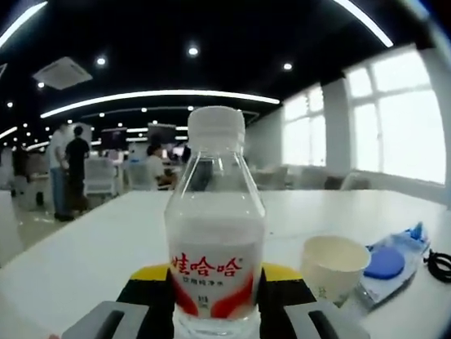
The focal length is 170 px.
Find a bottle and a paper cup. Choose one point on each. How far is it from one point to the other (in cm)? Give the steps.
Bottle: pixel (215, 211), depth: about 7.5 cm
Paper cup: pixel (334, 260), depth: about 12.0 cm
Difference in the image plane: about 12.2 cm
Depth difference = 12.0 - 7.5 = 4.5 cm
Straight-line distance = sqrt(difference in the image plane^2 + depth difference^2) = sqrt(12.2^2 + 4.5^2) = 13.0 cm
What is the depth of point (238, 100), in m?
4.624
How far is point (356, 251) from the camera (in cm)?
11.4
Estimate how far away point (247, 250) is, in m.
0.073
